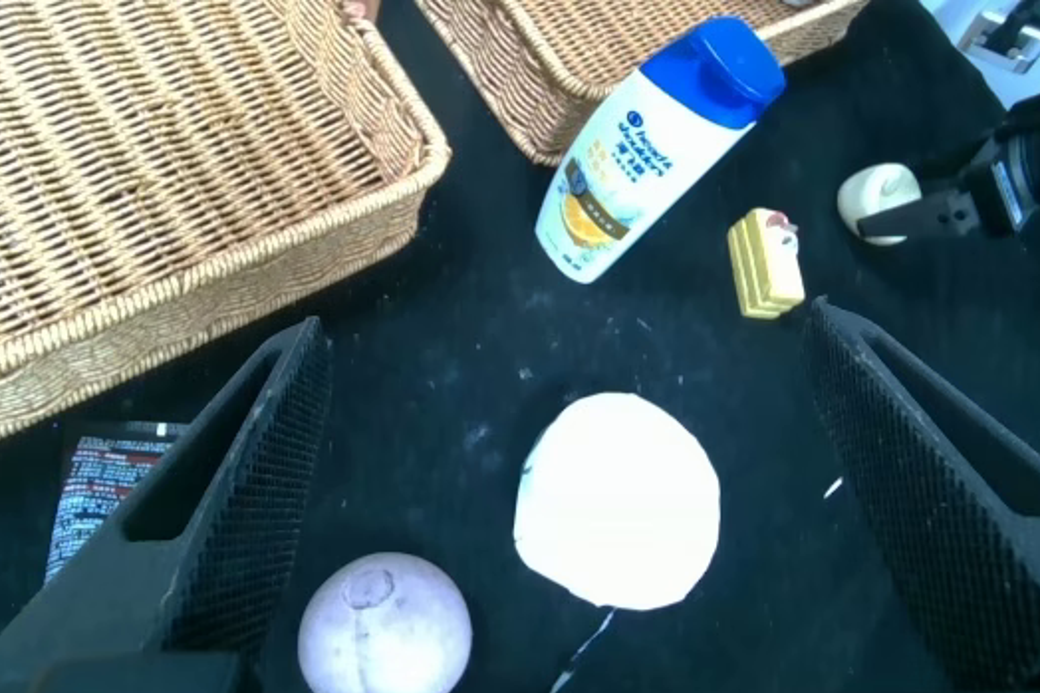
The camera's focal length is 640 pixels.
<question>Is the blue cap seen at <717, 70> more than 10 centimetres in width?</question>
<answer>no</answer>
